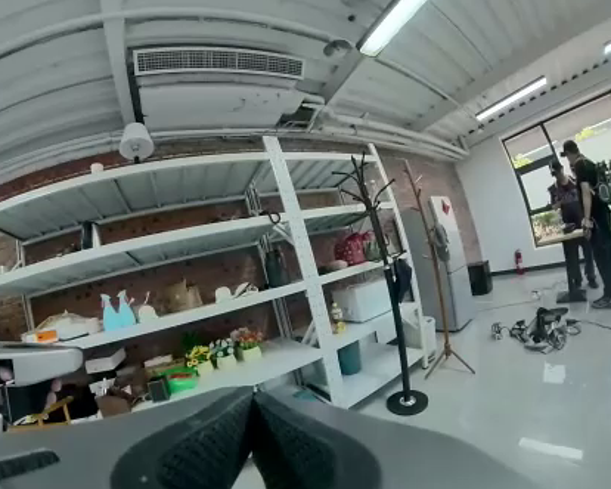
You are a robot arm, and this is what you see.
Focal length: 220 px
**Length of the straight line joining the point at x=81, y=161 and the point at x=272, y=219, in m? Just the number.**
1.76

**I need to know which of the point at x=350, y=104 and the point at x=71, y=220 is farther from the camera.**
point at x=350, y=104

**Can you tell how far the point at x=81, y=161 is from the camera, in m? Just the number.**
1.30

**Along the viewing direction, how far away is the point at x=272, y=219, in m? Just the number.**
1.27

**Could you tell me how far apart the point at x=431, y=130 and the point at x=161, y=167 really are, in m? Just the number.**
4.19

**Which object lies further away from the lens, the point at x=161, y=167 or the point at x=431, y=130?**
point at x=431, y=130

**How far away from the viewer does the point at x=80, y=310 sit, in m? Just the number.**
1.07

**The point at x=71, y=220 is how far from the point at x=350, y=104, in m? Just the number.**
3.08

